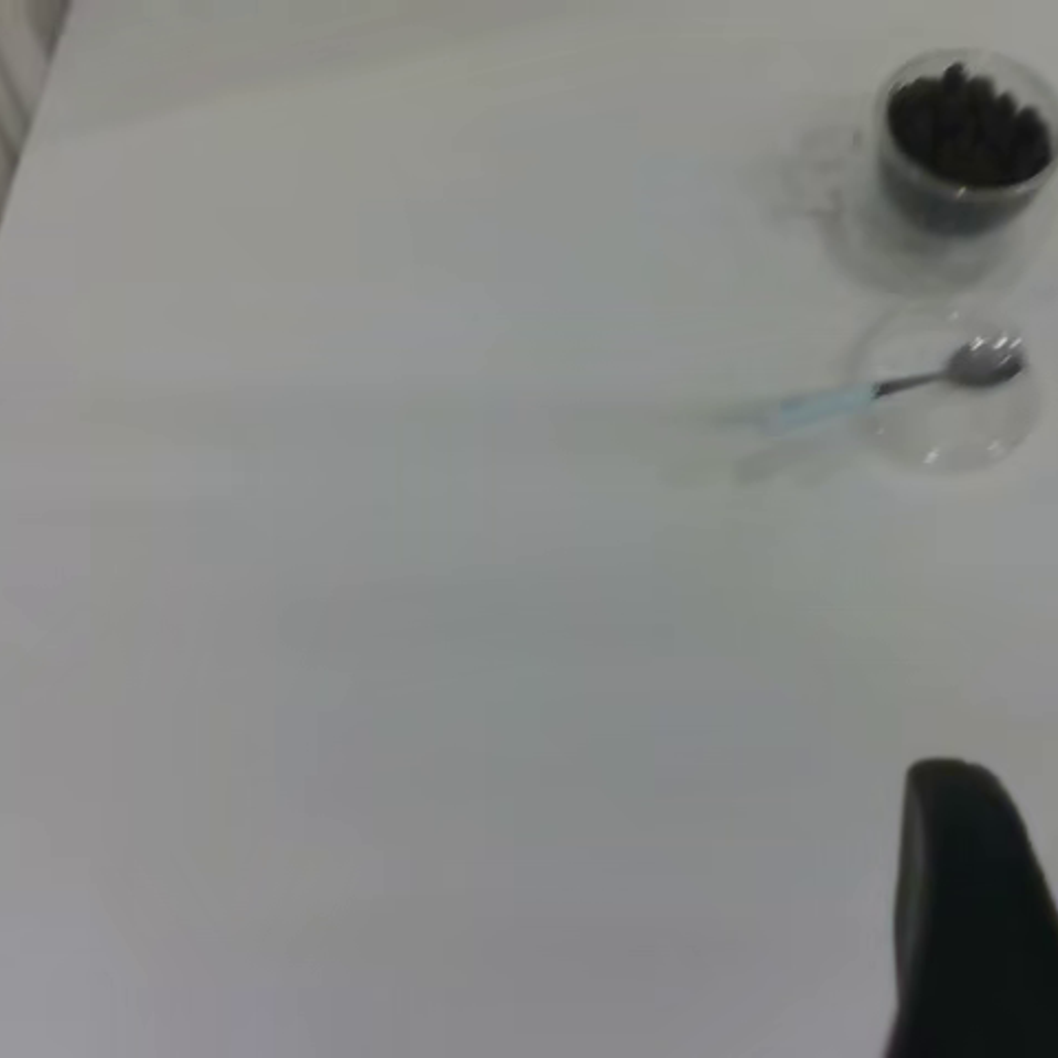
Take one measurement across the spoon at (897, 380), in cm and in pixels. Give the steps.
Physical size: about 11.7 cm
Endpoints: (777, 407), (1022, 354)
Size in pixels = sqrt((1022 - 777)^2 + (407 - 354)^2) = 251 px
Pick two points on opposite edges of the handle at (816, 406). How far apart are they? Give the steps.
Physical size: about 5.1 cm
Endpoints: (770, 419), (876, 391)
Size in pixels = sqrt((876 - 770)^2 + (419 - 391)^2) = 110 px
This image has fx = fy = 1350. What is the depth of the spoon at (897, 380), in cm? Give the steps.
Depth = focal length * physical size / size in pixels = 1350 * 11.7 / 251 = 62.9 cm
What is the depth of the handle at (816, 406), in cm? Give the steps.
Depth = focal length * physical size / size in pixels = 1350 * 5.1 / 110 = 62.6 cm
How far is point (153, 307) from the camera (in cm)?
62.4
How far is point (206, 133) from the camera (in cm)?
66.9
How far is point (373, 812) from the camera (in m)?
0.524
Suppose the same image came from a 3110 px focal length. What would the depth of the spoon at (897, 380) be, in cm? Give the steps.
Depth = focal length * physical size / size in pixels = 3110 * 11.7 / 251 = 145.0 cm
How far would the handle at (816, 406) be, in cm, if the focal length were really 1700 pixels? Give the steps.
Depth = focal length * physical size / size in pixels = 1700 * 5.1 / 110 = 78.8 cm
